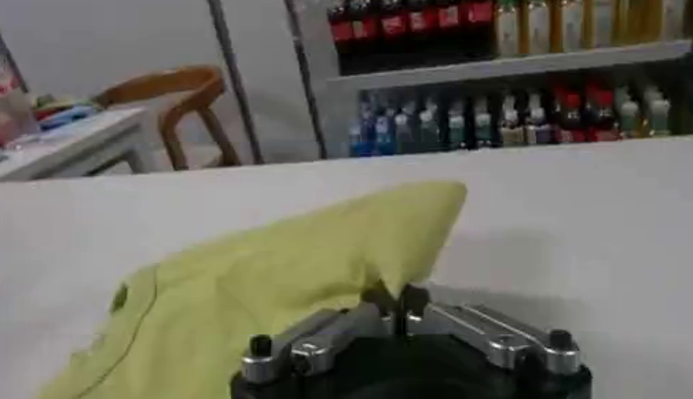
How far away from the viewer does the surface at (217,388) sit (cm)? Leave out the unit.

27.1

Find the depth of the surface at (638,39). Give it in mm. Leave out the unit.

1010

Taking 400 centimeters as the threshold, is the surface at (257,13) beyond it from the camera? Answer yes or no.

No.

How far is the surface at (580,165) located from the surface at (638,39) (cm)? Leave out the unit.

82.6

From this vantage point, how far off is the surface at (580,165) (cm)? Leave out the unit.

41.8

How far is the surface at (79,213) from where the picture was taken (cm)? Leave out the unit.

57.7

